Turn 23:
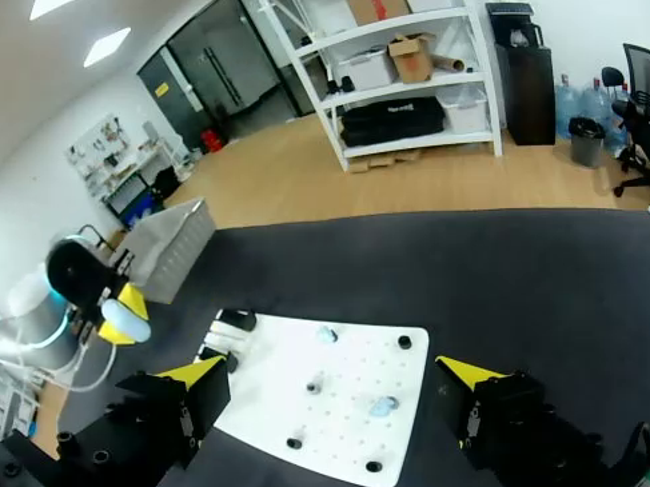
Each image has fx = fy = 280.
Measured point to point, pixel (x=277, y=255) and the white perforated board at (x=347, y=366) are 23.0 cm apart.
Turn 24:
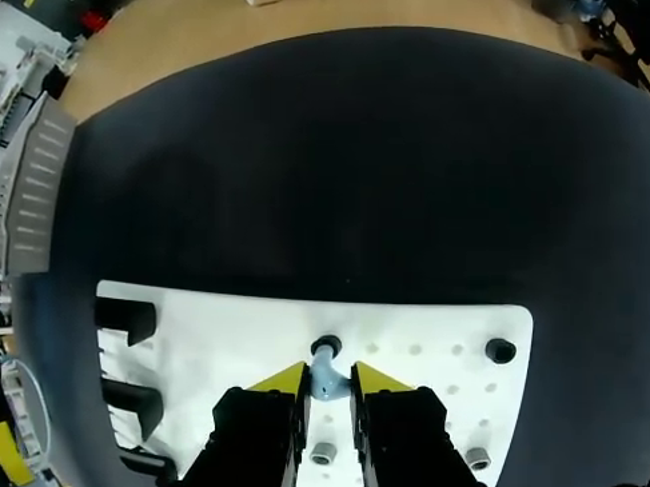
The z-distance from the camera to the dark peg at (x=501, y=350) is 9.9 cm.
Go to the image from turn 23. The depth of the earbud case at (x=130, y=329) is 20.7 cm.
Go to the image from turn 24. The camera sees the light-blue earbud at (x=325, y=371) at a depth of 9.3 cm.
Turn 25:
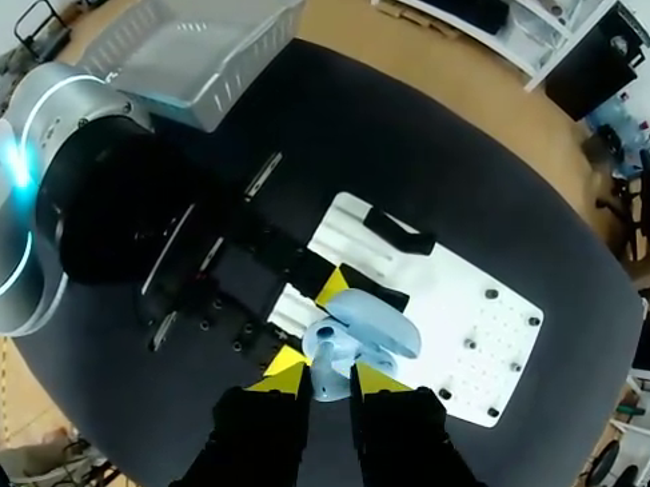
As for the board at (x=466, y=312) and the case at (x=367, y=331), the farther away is the board.
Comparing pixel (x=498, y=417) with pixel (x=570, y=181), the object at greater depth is pixel (x=570, y=181).
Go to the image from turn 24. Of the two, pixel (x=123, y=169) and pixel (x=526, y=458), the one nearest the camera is pixel (x=526, y=458).
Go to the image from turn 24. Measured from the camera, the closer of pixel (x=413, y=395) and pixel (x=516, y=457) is pixel (x=413, y=395).
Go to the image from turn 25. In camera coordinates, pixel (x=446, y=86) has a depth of 119.7 cm.
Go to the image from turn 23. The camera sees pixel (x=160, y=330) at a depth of 44.1 cm.
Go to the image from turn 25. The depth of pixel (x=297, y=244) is 13.8 cm.
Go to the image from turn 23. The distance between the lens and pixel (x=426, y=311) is 27.5 cm.
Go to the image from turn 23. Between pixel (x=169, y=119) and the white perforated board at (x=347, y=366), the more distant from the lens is pixel (x=169, y=119).
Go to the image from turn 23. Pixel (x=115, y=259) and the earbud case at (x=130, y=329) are 58.0 cm apart.
